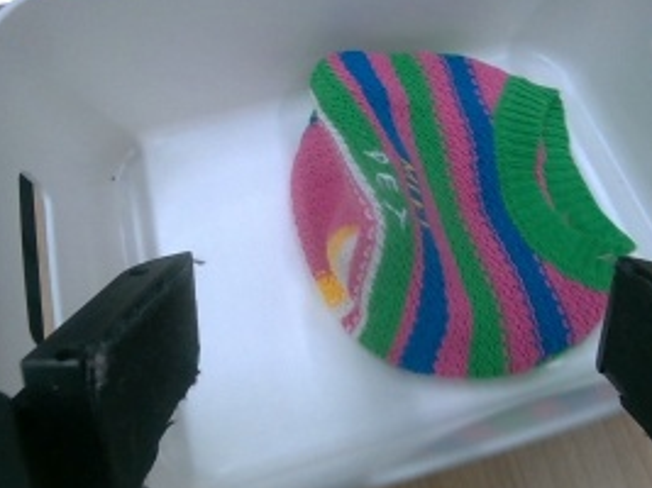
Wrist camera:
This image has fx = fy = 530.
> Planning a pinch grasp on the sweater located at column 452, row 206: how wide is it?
I'd estimate 152 millimetres.
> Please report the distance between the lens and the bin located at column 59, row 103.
The bin located at column 59, row 103 sits about 230 millimetres away.
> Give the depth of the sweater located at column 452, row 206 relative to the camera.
About 246 millimetres.
